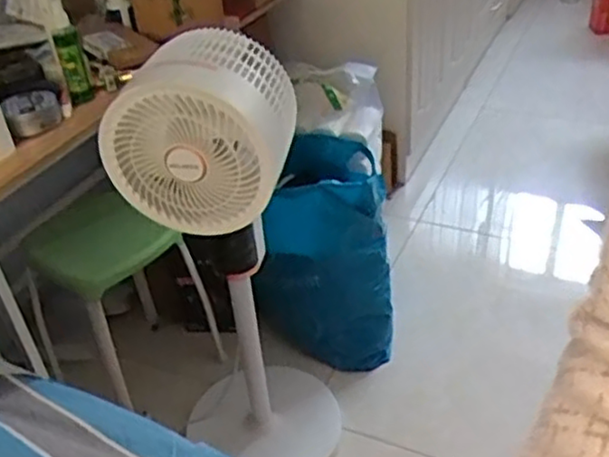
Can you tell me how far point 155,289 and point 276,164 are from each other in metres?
0.777

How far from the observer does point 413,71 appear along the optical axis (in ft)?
7.264

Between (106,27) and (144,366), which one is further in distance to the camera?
(144,366)

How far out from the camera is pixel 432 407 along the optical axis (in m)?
1.465

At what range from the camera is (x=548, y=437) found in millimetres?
371

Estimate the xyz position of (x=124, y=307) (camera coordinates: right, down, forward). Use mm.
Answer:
(-451, 197, 1719)

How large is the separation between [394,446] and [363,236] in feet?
1.500

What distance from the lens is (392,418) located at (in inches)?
57.34

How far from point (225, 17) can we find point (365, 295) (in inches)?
27.66

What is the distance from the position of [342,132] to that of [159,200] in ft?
2.594

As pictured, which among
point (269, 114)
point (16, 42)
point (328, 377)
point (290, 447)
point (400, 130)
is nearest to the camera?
point (269, 114)

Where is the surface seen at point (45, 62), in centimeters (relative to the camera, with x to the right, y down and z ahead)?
(-44.2, -28.3, 118.4)

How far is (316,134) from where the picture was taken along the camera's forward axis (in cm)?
166.7

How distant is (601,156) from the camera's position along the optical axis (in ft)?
8.121

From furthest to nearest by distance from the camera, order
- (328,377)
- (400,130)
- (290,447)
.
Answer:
(400,130)
(328,377)
(290,447)

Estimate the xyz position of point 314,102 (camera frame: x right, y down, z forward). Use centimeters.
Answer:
(2.4, -31.1, 171.2)

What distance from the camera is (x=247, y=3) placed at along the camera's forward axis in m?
1.646

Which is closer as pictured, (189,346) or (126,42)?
(126,42)

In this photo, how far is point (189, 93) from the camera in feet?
2.934

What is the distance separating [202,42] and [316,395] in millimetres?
841

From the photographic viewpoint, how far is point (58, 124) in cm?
108.2

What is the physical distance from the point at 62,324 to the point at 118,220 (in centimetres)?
29.2

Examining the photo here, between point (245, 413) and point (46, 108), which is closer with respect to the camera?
point (46, 108)
